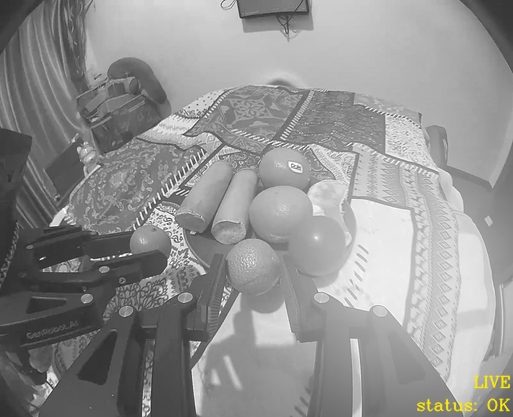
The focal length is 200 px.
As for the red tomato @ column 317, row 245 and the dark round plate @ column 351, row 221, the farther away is the dark round plate.
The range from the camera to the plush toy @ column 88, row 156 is 68.0 centimetres.
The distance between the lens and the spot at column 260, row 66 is 100.4 centimetres.
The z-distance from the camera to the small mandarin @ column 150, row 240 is 13.3 centimetres.
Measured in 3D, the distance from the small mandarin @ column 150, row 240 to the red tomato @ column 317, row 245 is 12.5 centimetres.
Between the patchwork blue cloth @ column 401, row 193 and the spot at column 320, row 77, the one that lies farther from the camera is the spot at column 320, row 77.
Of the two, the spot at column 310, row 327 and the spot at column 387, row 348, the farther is the spot at column 310, row 327.
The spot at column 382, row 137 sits 31.9 centimetres from the camera.
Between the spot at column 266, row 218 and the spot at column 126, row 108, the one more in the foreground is the spot at column 266, row 218.
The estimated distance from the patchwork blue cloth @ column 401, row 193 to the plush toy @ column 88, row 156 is 111.2 centimetres.
